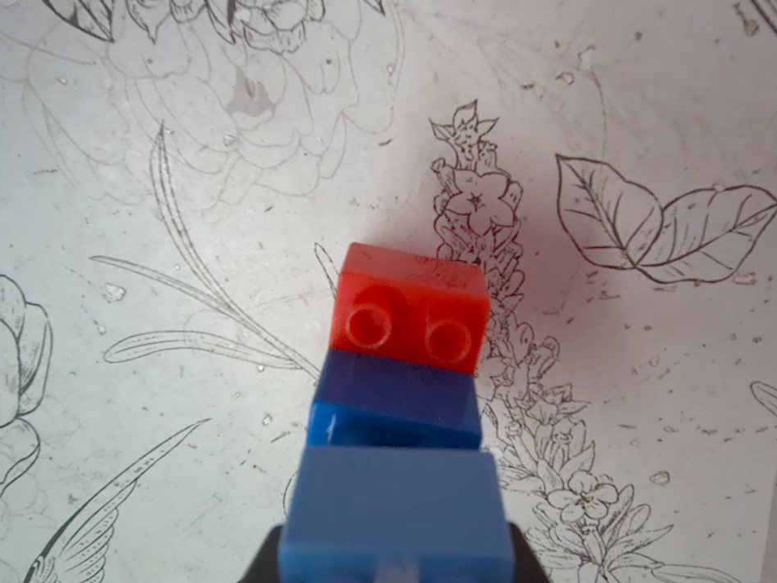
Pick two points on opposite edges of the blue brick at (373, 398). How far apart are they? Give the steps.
Actual span ≈ 3.1 cm
Edge pixels: (313, 397), (476, 402)
Span in pixels = √((476 - 313)² + (402 - 397)²) = 163 px
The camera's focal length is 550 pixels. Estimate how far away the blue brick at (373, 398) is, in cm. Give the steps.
Depth = focal length · actual span / span in pixels = 550 · 3.1 / 163 = 10.5 cm
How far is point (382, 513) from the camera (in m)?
0.079
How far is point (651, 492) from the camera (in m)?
0.192
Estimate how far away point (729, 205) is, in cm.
16.1
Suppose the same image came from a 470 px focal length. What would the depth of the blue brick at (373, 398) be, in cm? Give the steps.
Depth = focal length · actual span / span in pixels = 470 · 3.1 / 163 = 8.9 cm
